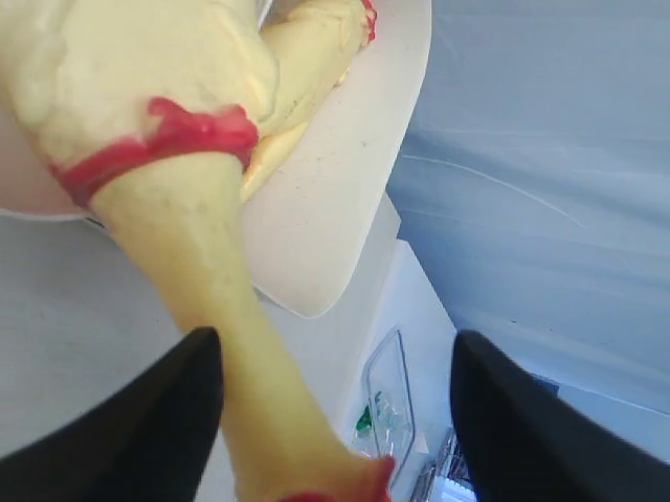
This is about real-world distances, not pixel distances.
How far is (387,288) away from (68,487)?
0.883 meters

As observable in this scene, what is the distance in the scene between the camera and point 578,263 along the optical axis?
988 mm

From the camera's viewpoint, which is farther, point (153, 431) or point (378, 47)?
point (378, 47)

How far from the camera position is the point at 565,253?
974mm

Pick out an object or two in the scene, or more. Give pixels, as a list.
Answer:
- red ring (168, 141)

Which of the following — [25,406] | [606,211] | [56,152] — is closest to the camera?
[56,152]

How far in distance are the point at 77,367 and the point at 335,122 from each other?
0.243 metres

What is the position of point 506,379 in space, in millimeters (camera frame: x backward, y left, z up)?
(-93, -31, -27)

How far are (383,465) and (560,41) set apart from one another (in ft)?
1.812

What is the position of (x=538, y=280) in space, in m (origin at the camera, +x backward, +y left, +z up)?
(-1.107, -0.438, -0.113)

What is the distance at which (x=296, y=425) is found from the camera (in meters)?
0.131

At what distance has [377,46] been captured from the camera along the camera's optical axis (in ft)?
1.325

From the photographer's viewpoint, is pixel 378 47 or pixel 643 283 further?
pixel 643 283

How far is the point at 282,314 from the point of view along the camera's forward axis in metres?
0.582

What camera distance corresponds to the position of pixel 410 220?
1.089m

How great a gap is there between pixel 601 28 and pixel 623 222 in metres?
0.402

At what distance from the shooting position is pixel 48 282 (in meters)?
0.309

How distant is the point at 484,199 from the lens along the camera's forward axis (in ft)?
2.984
